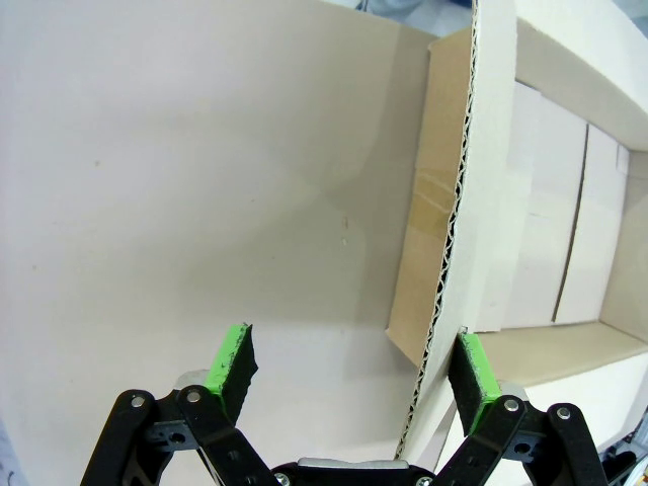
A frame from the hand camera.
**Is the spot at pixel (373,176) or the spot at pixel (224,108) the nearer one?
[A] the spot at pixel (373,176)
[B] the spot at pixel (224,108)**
[B] the spot at pixel (224,108)

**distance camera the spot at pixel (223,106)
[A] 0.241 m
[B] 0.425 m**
[A] 0.241 m

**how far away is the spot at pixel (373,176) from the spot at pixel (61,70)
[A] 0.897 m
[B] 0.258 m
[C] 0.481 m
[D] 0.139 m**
[B] 0.258 m

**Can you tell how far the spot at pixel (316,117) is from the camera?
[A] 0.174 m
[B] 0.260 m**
[B] 0.260 m

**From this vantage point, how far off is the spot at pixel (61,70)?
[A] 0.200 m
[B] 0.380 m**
[A] 0.200 m

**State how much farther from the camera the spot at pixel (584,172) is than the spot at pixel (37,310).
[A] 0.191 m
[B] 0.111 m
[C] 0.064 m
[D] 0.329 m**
[B] 0.111 m

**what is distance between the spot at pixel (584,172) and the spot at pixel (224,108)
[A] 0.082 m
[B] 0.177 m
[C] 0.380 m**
[C] 0.380 m

